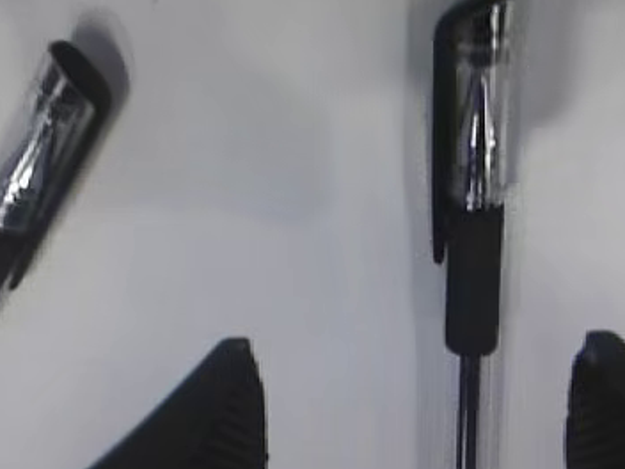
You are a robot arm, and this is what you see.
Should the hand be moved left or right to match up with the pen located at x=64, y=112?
left
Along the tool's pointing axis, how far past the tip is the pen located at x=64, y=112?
4.6 centimeters
